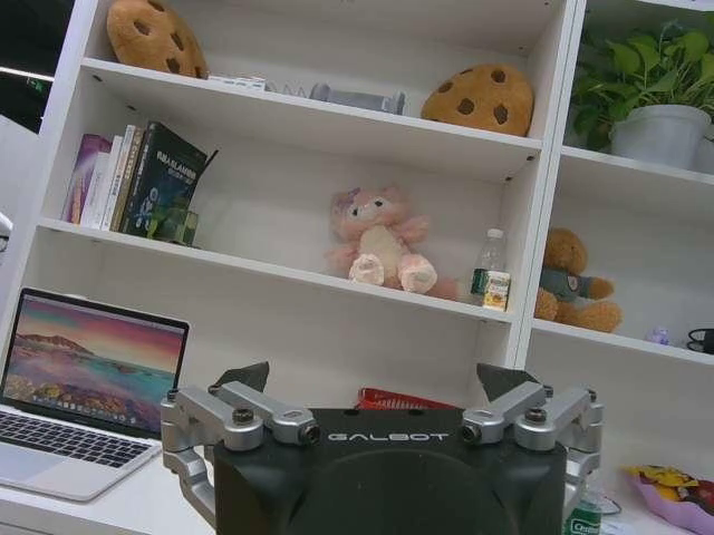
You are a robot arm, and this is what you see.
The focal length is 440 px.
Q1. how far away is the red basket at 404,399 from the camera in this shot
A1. approximately 103.2 cm

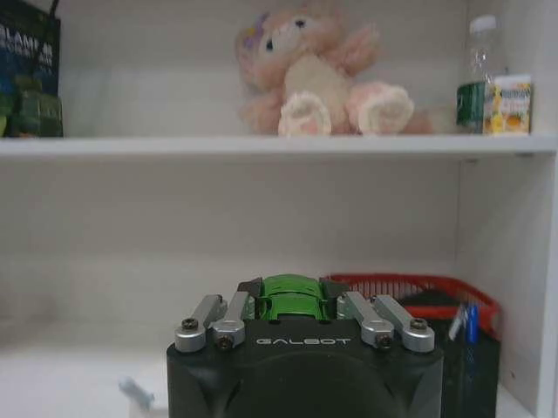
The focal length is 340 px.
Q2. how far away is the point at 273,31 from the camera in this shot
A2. approximately 53.3 cm

